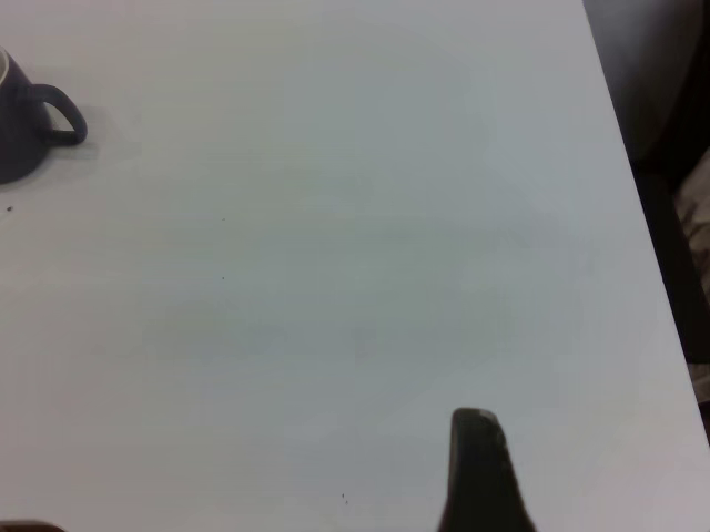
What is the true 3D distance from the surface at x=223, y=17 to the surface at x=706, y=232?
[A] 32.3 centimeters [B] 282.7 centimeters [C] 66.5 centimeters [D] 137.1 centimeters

C

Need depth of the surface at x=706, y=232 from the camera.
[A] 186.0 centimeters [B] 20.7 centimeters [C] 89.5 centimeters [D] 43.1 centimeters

C

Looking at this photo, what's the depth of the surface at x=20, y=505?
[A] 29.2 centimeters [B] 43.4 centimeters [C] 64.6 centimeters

B

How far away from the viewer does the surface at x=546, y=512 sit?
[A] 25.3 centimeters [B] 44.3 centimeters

B

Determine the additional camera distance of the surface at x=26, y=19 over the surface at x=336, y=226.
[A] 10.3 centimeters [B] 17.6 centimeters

A

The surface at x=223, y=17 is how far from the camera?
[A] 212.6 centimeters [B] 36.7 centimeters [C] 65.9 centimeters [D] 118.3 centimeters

C

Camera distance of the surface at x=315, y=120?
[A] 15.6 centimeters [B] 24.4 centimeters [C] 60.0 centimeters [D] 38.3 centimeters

C

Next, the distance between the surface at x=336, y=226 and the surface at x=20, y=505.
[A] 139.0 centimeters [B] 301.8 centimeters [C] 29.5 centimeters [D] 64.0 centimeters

C

